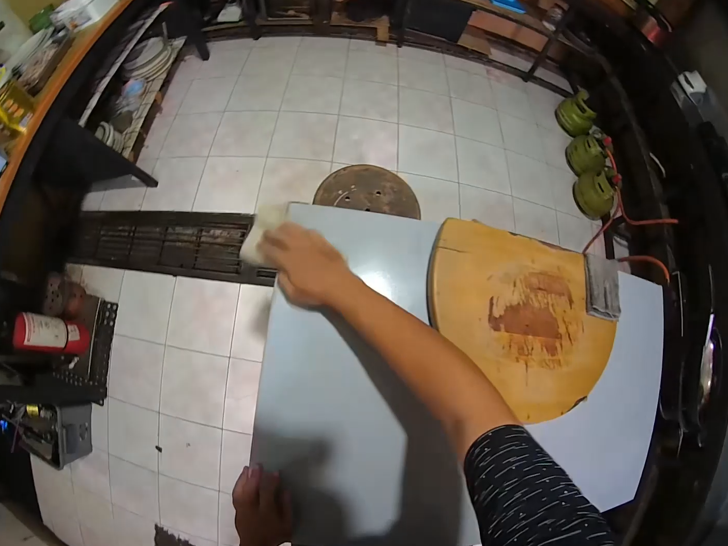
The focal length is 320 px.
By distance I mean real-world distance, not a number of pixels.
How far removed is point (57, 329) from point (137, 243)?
22.59 inches

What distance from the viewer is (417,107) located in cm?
140.8

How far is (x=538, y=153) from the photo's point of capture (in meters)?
1.44

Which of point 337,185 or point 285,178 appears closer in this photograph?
point 337,185

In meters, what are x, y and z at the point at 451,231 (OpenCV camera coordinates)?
(0.143, -0.069, 0.505)

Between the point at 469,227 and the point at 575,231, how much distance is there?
1260 mm

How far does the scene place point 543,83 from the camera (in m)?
1.55

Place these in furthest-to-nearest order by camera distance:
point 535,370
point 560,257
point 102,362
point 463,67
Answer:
point 463,67 → point 102,362 → point 560,257 → point 535,370

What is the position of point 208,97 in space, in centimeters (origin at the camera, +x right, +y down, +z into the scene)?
(-77.1, -93.7, 132.9)

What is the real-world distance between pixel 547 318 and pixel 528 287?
2.61 inches

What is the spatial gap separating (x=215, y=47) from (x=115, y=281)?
145.6cm

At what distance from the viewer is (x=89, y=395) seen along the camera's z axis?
940 millimetres

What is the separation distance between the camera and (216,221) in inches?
52.55

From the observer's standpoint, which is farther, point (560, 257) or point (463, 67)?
point (463, 67)

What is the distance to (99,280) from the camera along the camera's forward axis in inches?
42.54

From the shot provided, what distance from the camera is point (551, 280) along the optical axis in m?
0.50

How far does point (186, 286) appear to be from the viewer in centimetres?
114.7

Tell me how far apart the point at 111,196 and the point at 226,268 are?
0.75 metres

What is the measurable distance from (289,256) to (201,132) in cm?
125.3

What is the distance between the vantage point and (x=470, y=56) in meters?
1.52

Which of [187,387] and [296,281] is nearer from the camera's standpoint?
[296,281]

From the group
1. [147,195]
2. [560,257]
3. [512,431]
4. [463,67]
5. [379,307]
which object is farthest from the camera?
[463,67]

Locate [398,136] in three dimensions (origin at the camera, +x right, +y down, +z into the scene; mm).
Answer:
(174, -633, 1376)
